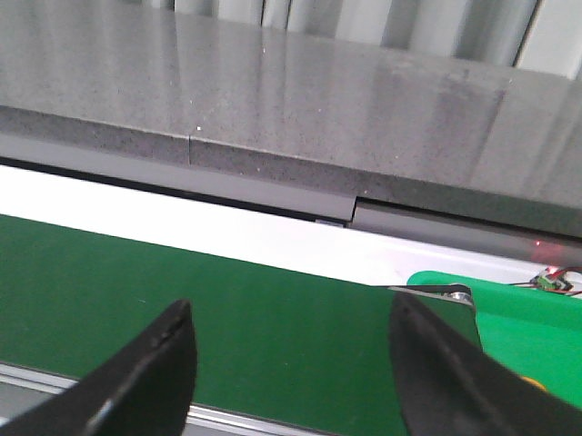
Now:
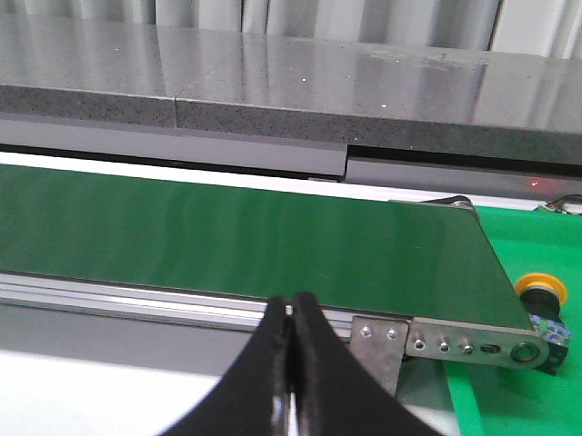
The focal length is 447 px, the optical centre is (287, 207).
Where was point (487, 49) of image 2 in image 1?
[514, 62]
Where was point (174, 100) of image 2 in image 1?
[188, 139]
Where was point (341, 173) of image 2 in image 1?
[348, 217]
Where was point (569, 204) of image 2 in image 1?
[570, 272]
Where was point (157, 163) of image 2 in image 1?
[169, 192]
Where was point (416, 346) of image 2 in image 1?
out of view
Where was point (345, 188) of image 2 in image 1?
[350, 235]
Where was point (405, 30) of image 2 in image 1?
[430, 37]
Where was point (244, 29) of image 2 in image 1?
[264, 21]
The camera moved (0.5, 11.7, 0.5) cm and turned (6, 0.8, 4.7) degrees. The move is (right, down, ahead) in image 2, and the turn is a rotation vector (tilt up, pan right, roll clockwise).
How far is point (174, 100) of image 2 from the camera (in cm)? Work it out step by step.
Match in image 1: (188, 139)
Lens distortion: small
Corrected for the turn = (188, 139) rotated by (-6, -0.8, -4.7) degrees = (179, 195)
Shift in y = 195 - 100 = 95 px
Pixels from centre = 195 - 207 = -12 px
Depth = (focal length * move down - pixels from centre * move ahead) / shift = (447 * 11.7 - (-12) * 0.5) / 95 = (5229.9 - (-6)) / 95 = 5235.9 / 95 = 55.1 cm
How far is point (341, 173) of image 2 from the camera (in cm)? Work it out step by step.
Match in image 1: (348, 217)
Lens distortion: small
Corrected for the turn = (348, 217) rotated by (-6, -0.8, -4.7) degrees = (345, 259)
Shift in y = 259 - 173 = 86 px
Pixels from centre = 259 - 207 = 52 px
Depth = (focal length * move down - pixels from centre * move ahead) / shift = (447 * 11.7 - 52 * 0.5) / 86 = (5229.9 - 26) / 86 = 5203.9 / 86 = 60.5 cm
